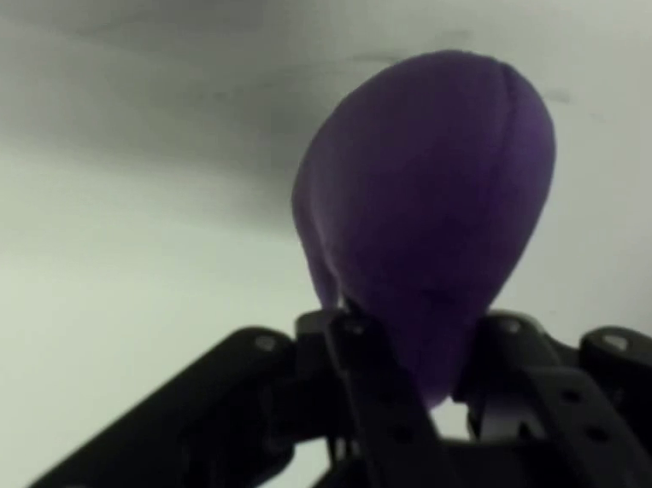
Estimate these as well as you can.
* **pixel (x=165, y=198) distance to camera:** 20 cm
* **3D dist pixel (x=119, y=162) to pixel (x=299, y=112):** 6 cm
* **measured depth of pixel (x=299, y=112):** 21 cm
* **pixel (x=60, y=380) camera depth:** 21 cm
